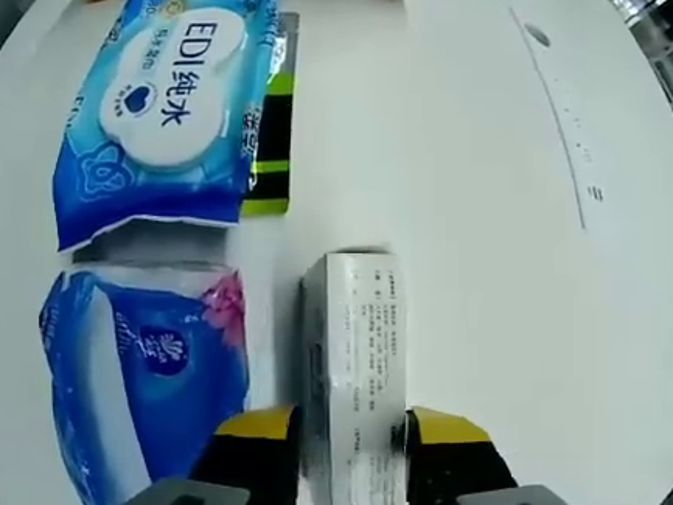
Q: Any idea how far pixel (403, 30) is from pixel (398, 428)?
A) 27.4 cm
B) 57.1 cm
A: A
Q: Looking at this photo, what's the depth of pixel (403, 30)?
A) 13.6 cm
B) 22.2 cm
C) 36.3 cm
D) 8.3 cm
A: B
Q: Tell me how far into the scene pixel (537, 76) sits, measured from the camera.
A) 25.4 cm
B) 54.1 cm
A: A
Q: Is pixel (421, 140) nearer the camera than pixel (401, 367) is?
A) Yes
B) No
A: B
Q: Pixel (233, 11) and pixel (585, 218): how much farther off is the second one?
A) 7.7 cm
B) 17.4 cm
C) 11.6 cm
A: A
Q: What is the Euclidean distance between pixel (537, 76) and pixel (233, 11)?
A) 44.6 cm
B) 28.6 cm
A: B
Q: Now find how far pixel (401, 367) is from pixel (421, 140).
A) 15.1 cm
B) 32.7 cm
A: A
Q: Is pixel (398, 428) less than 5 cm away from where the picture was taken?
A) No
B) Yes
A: A
